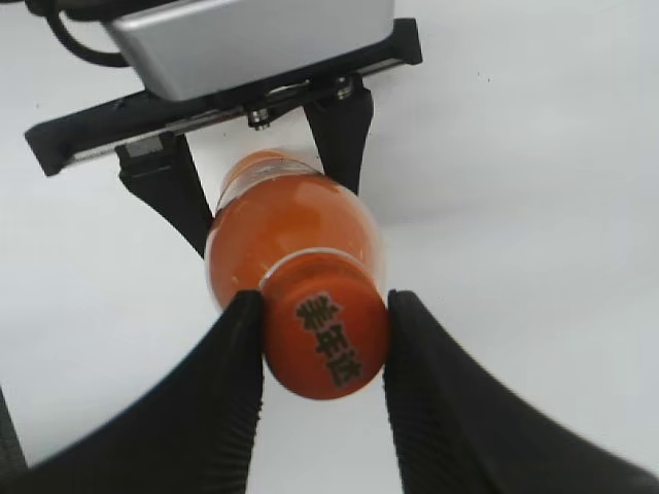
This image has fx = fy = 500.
Prompt: closer to camera: pixel <285, 427> or the small round orange cap at <327, 341>?
Response: Going with the small round orange cap at <327, 341>.

Prompt: Given pixel <432, 33> and pixel <318, 365>, return the one farther from the camera.
Response: Pixel <432, 33> is more distant.

Prompt: Pixel <59, 337> and pixel <274, 341>: which is further from the camera?
Response: Probably pixel <59, 337>.

Prompt: need distance pixel <59, 337> to pixel <285, 427>
(in centimeters)
Response: It comes to 16.8 centimetres.

